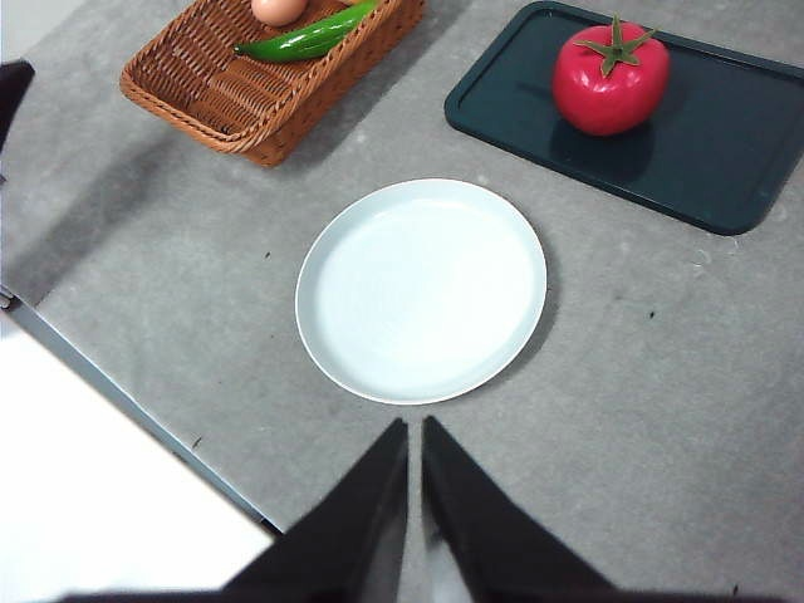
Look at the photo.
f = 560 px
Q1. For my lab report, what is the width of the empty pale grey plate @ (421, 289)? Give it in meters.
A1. about 0.186 meters

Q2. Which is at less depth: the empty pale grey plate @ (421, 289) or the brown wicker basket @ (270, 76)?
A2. the empty pale grey plate

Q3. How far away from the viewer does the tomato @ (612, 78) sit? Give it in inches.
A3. about 15.7 inches

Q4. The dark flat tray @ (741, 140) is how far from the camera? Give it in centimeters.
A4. about 42.4 centimeters

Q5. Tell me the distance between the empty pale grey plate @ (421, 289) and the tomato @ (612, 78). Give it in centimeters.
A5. about 20.0 centimeters

